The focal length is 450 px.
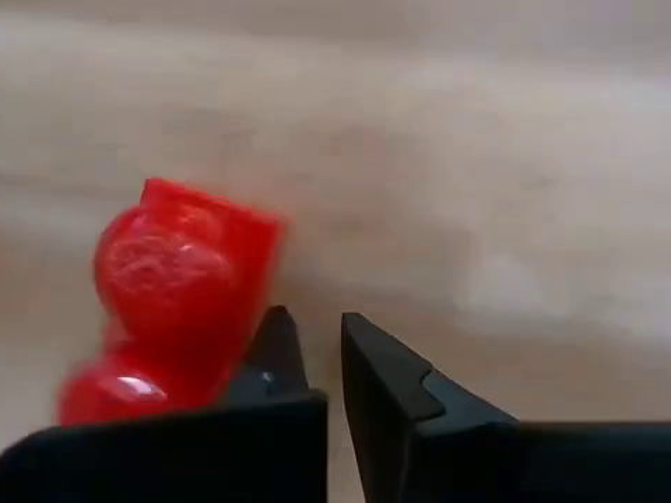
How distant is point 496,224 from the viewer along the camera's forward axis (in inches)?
4.53

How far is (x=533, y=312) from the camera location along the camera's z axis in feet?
0.382

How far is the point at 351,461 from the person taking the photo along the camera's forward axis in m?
0.120

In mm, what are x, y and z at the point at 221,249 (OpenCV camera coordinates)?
(-23, 0, 92)

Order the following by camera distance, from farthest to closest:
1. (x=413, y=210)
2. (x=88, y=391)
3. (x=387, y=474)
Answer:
(x=413, y=210), (x=88, y=391), (x=387, y=474)

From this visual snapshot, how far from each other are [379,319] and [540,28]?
0.262ft

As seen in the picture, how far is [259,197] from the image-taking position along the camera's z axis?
4.66 inches

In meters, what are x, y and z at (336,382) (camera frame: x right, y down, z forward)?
(0.000, 0.035, 0.121)

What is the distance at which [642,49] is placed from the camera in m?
0.109

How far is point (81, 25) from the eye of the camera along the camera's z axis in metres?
0.117

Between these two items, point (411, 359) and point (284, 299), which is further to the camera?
point (284, 299)

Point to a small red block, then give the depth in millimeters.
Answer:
(178, 295), 88 millimeters

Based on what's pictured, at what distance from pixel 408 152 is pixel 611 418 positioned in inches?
3.28

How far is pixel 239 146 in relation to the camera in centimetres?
11.7

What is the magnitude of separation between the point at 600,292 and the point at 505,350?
0.026 meters

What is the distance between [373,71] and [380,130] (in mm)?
14

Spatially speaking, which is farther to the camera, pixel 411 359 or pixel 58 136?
pixel 58 136

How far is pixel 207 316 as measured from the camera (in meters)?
0.091
